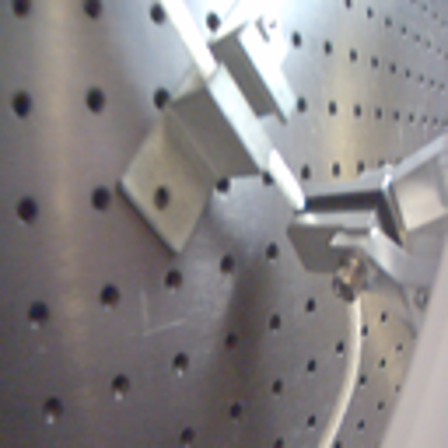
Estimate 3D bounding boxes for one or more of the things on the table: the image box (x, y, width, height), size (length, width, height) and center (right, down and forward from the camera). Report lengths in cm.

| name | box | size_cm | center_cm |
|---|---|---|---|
| metal angle bracket | [122, 66, 151, 186] | [4.2, 3.0, 2.9] | [-0.9, -1.6, 12.3] |

